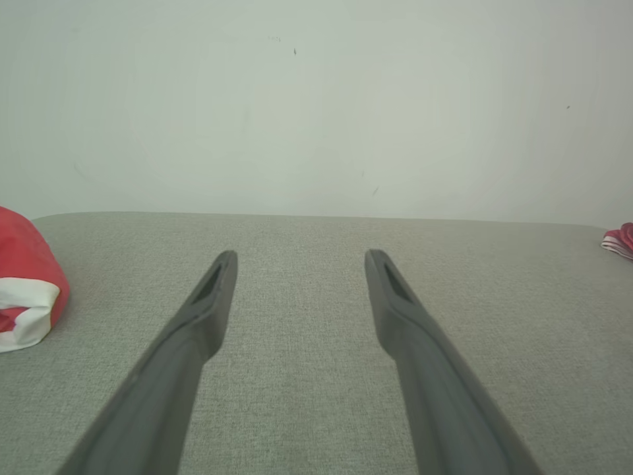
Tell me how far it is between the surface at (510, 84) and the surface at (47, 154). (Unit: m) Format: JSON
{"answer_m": 0.889}
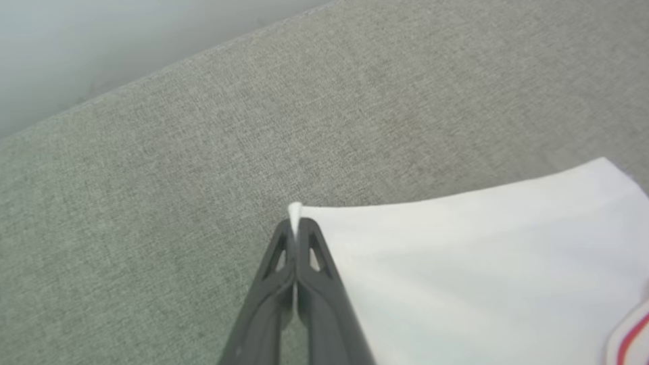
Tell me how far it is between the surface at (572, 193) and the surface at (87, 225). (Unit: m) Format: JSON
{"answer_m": 0.203}
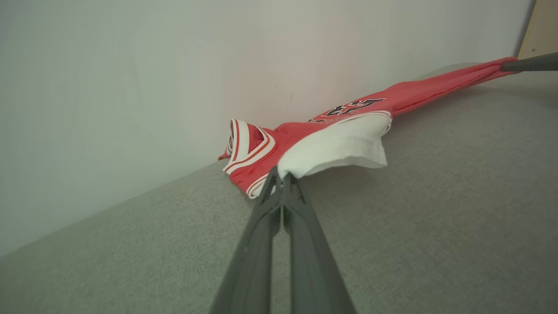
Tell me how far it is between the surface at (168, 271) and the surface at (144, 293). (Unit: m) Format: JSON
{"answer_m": 0.020}
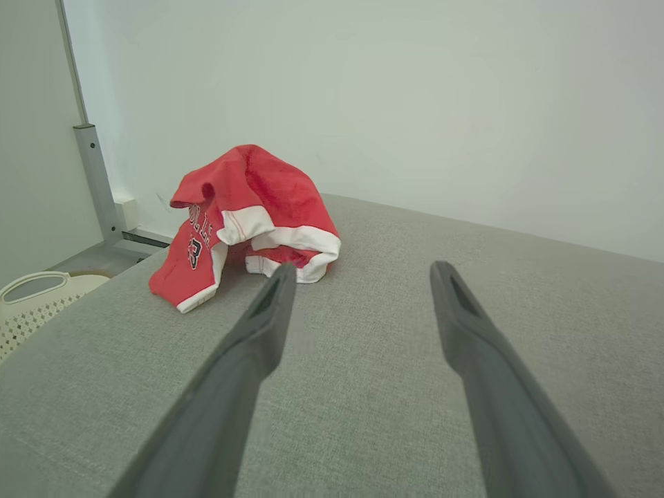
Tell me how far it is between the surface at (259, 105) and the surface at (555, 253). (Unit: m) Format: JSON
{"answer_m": 0.658}
